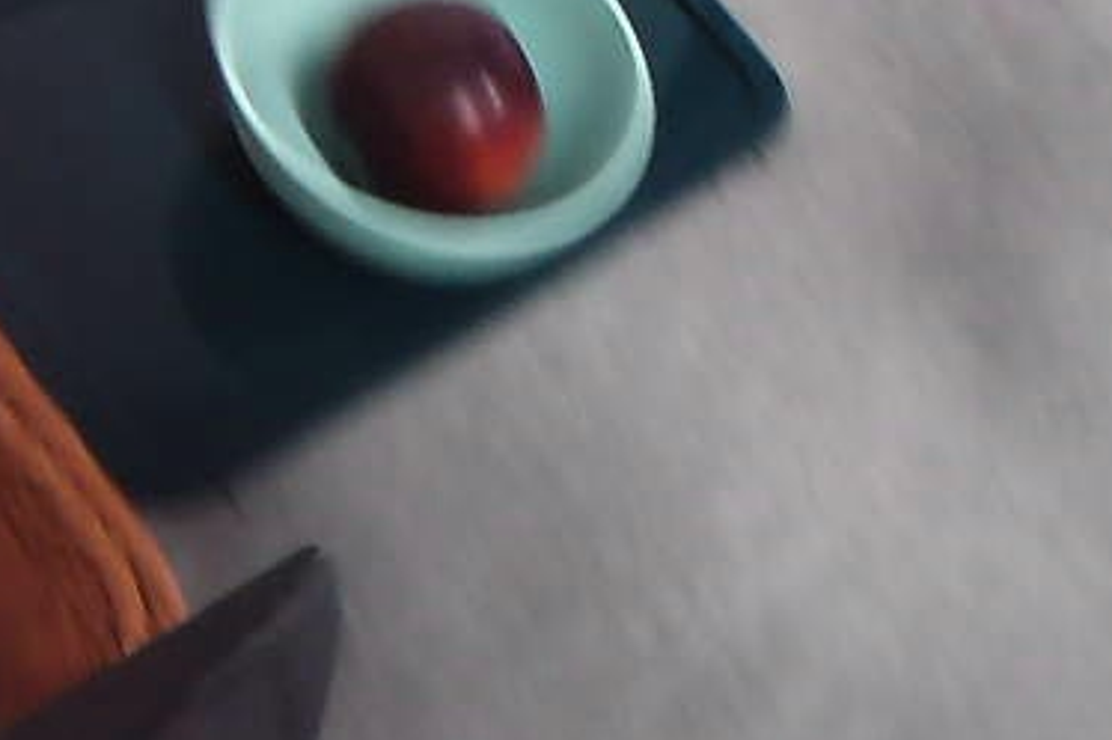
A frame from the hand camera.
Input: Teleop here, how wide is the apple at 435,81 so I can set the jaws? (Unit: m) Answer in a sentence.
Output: I'd estimate 0.054 m.
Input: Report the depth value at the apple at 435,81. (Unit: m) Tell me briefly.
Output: Roughly 0.374 m from the viewpoint.
